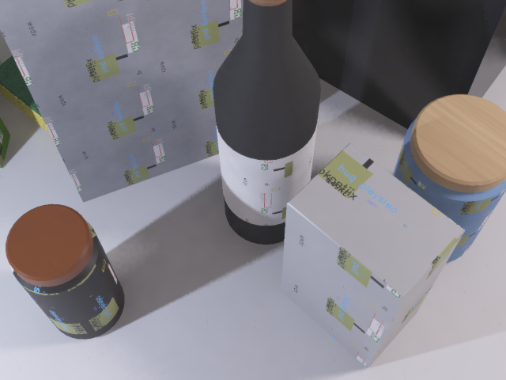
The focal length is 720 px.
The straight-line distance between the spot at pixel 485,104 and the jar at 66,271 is 13 inches.
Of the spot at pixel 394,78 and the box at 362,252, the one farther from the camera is the spot at pixel 394,78.
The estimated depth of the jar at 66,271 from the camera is 19 inches.
